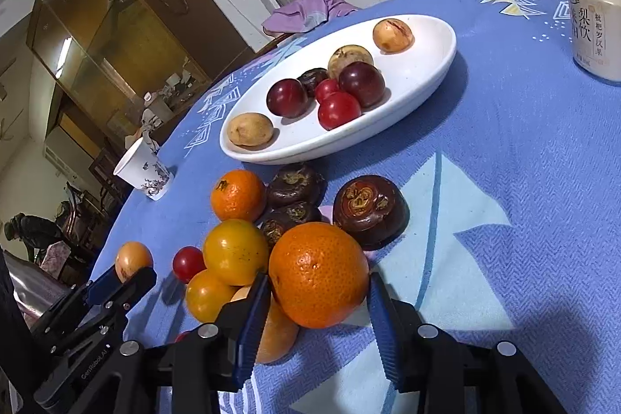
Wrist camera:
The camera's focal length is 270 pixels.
**Question:** To get the large orange at (318, 271) sharp after focusing on the dark round fruit at (360, 78), would the focus have to move closer in?
**Answer:** yes

**Question:** If the two objects were actually the same size, which would look bigger in the image, the large orange at (318, 271) or the dark round fruit at (360, 78)?
**Answer:** the large orange

